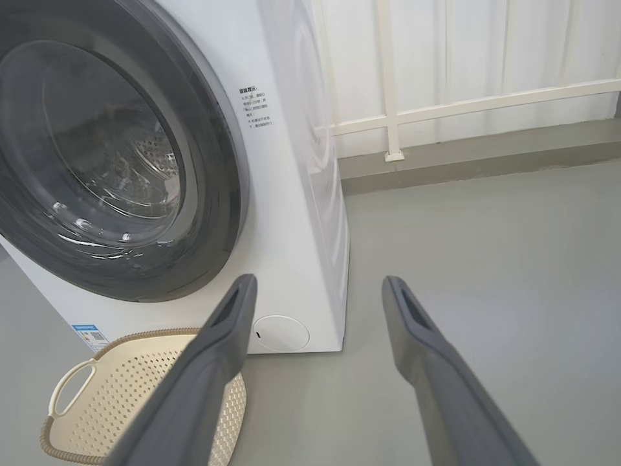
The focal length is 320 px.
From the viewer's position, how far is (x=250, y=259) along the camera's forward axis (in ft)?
1.563

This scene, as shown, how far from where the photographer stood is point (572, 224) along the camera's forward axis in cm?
71.8

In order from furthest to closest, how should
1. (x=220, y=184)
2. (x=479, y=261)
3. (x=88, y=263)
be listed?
(x=479, y=261)
(x=88, y=263)
(x=220, y=184)

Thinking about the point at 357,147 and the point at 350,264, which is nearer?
the point at 350,264

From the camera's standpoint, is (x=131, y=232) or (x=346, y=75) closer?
(x=131, y=232)

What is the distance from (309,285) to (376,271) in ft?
0.995

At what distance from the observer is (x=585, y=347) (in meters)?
0.472

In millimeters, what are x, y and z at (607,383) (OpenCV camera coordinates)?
(411, 208, 421)

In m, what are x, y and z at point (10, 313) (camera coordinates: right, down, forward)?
(-0.936, 0.251, 0.950)

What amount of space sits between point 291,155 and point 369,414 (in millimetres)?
389

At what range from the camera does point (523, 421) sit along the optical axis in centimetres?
41.0

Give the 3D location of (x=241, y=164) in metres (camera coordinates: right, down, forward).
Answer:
(-0.081, -0.080, 0.372)

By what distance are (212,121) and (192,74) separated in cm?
4.8

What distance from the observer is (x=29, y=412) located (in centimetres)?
62.2

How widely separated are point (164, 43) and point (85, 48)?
117mm

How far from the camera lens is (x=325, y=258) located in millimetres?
491

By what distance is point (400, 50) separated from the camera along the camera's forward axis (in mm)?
958

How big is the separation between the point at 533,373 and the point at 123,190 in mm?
707

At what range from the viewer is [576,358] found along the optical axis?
0.461 metres

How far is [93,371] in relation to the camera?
0.530 m

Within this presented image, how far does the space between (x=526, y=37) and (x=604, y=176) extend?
1.478 ft

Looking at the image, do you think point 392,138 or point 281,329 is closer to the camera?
point 281,329

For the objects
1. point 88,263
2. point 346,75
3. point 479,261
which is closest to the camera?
point 88,263
